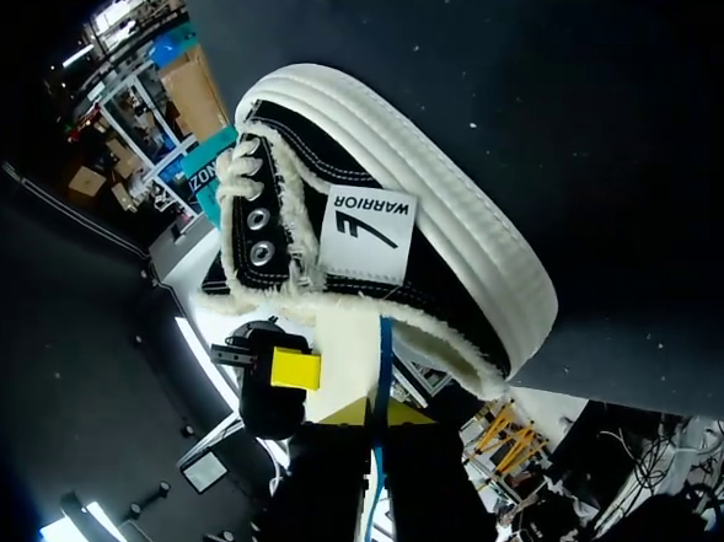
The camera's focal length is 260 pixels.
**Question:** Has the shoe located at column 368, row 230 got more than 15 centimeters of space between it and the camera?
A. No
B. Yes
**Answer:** A

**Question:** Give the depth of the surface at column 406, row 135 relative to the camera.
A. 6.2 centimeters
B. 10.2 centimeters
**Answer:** B

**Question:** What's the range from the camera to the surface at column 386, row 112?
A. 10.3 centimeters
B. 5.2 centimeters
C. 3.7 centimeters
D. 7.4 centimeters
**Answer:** A

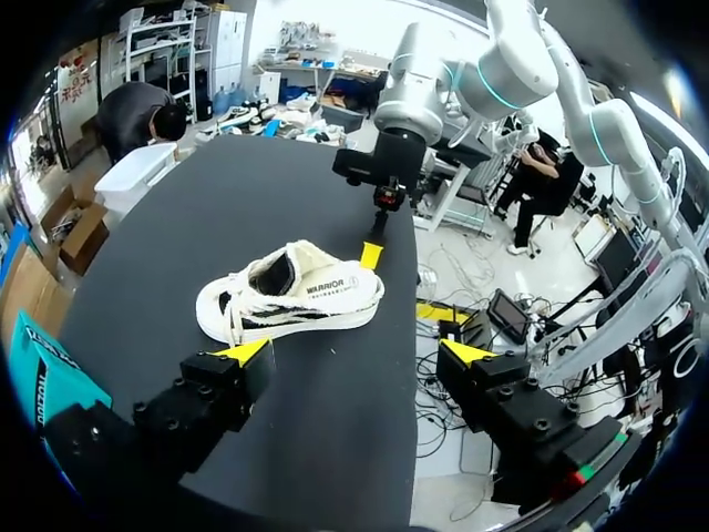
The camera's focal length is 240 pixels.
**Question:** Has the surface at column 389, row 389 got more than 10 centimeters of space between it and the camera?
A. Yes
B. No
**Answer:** A

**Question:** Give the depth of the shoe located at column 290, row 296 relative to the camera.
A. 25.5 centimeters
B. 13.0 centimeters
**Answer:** A

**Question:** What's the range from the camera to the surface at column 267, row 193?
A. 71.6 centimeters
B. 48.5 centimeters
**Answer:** B

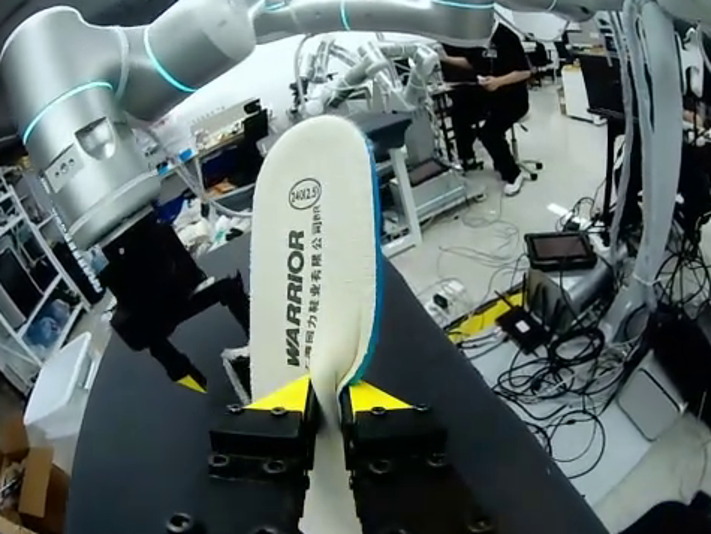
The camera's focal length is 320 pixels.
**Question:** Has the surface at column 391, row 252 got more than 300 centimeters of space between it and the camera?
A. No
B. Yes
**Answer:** A

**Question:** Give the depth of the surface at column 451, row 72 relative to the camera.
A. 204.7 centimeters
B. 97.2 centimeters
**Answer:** A

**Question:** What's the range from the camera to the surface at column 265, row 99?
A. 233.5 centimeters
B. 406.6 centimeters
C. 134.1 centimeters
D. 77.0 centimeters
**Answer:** B

